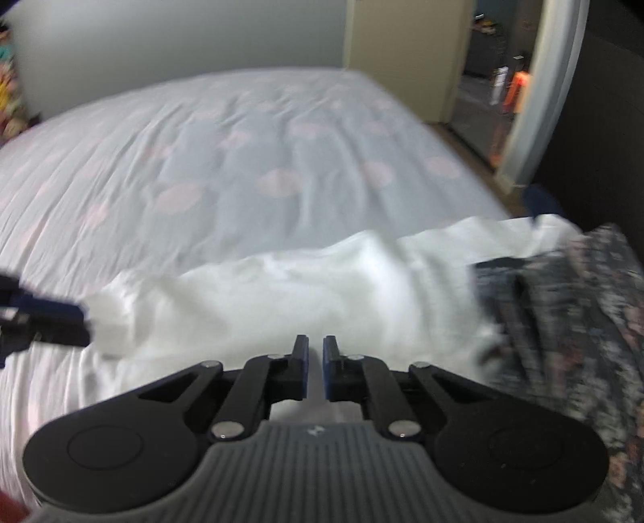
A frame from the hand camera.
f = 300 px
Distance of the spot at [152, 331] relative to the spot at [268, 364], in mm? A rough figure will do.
About 117 mm.
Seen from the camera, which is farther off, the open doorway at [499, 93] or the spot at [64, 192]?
The open doorway at [499, 93].
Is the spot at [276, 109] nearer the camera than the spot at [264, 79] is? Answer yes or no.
Yes.
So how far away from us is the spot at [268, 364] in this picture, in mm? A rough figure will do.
About 90 mm.
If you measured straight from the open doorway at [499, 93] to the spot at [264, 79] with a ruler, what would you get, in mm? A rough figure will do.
About 3169 mm.
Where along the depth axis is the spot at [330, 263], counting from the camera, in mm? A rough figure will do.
About 234 mm.
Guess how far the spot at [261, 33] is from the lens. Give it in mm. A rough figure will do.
About 1275 mm.
